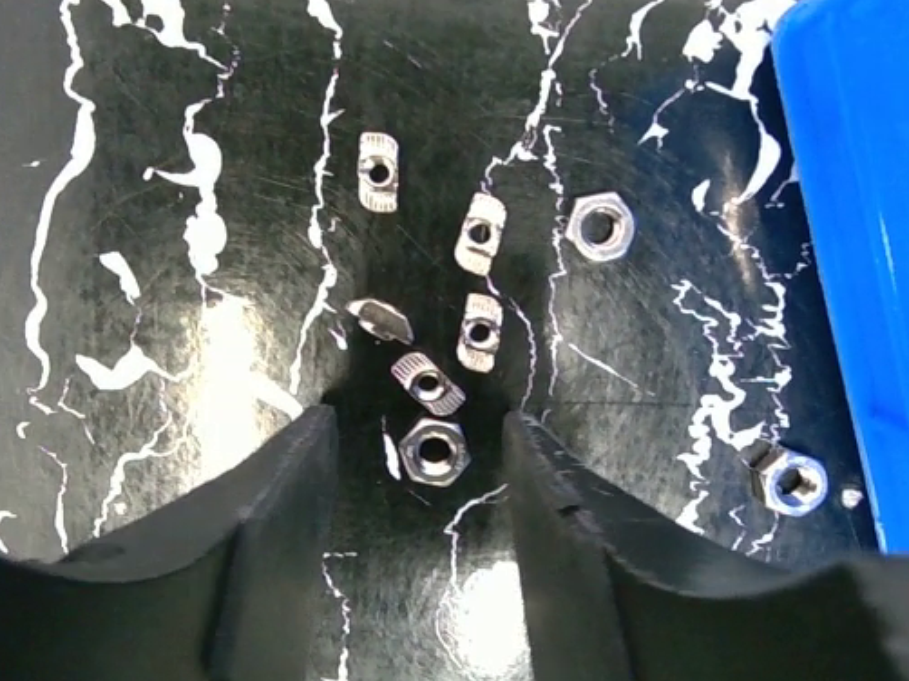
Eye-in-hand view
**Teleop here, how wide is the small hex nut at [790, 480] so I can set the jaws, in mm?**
16 mm

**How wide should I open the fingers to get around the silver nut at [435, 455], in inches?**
0.6 in

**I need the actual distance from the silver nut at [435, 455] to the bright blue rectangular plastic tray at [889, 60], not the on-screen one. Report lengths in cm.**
10.8 cm

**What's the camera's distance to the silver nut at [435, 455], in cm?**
15.3 cm

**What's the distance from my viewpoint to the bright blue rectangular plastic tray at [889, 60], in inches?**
4.4 in

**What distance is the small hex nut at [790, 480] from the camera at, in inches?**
6.1 in

